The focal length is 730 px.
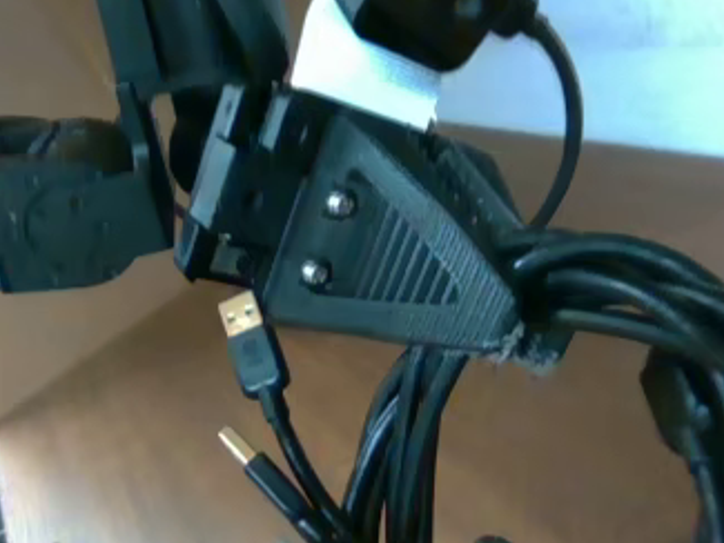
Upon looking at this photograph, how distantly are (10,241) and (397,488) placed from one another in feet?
0.593

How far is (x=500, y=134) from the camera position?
40.44 inches

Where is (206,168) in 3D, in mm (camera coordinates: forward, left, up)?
(216, 47, 31)

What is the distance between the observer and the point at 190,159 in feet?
0.924

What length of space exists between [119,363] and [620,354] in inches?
23.81

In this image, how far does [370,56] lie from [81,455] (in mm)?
696

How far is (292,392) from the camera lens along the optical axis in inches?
28.79

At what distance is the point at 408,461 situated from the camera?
0.197m

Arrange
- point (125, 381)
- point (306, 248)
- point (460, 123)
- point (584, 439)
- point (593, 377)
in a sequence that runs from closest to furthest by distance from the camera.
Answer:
point (306, 248) → point (584, 439) → point (593, 377) → point (125, 381) → point (460, 123)

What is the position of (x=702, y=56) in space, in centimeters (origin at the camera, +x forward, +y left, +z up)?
(74.9, -30.8, 19.8)

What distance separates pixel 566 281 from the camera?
16.8 centimetres

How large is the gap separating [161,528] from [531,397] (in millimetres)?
343

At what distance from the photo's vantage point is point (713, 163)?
0.785 metres

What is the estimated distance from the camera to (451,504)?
55.1 cm

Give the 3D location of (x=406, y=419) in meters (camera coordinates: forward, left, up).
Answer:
(0.199, -0.011, -0.040)

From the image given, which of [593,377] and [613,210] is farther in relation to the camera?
[613,210]

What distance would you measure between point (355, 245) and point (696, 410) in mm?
90

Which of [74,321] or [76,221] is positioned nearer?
[76,221]

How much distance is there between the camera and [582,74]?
874 millimetres

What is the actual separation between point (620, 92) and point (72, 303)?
2.317 ft

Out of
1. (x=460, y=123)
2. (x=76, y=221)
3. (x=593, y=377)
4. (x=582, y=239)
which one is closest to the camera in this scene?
(x=582, y=239)

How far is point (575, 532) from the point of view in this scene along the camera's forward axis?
1.641 ft

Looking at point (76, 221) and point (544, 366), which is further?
point (76, 221)
